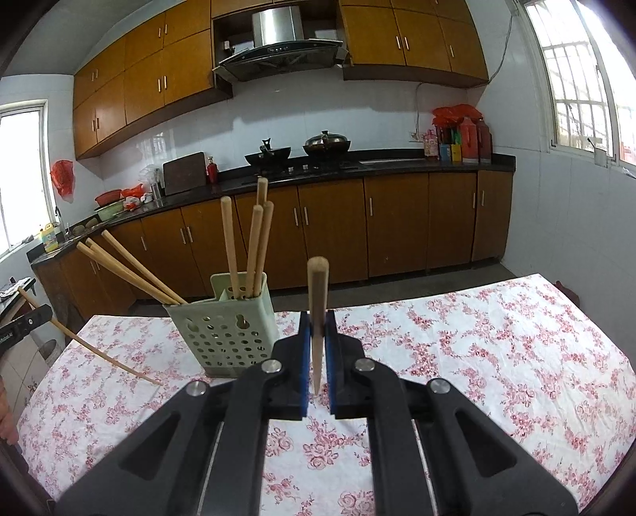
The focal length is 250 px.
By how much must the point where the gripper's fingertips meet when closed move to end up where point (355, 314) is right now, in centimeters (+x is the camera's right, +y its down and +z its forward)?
(6.8, 6.5, 30.3)

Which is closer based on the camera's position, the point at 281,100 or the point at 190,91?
the point at 190,91

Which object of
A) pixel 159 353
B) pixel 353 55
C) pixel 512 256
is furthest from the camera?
pixel 512 256

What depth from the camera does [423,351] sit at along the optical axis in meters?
0.33

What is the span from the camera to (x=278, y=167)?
1.53 m

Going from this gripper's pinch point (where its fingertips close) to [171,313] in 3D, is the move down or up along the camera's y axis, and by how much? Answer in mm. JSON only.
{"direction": "down", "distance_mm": 32}

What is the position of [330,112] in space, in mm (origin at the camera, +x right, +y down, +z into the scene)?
(105, -1143, 1665)

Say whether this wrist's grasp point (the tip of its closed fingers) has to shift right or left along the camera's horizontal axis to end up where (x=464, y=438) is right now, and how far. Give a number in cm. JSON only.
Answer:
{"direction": "right", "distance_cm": 3.9}

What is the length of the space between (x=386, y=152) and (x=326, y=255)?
101.0 cm

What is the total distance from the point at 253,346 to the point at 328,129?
1827 mm

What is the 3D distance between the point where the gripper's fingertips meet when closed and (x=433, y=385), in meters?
0.07

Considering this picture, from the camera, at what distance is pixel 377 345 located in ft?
1.18

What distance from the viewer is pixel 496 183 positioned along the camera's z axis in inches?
51.95

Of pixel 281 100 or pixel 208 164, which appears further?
pixel 208 164

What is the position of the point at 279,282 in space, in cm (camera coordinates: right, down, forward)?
(-25.2, 15.8, 162.9)

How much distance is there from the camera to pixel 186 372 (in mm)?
332

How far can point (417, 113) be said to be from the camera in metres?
1.65

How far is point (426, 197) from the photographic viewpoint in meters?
1.38

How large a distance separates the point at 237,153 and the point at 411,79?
5.120 ft

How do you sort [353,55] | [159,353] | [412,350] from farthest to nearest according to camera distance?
[353,55] > [159,353] > [412,350]

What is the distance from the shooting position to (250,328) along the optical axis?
27.9 centimetres

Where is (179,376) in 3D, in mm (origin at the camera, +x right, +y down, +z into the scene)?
(-226, 194, 321)

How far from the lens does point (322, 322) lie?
4.40 inches

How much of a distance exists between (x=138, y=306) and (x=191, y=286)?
684mm

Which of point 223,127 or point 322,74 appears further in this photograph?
point 223,127

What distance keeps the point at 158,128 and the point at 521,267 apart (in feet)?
10.65

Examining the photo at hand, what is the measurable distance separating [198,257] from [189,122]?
1200mm
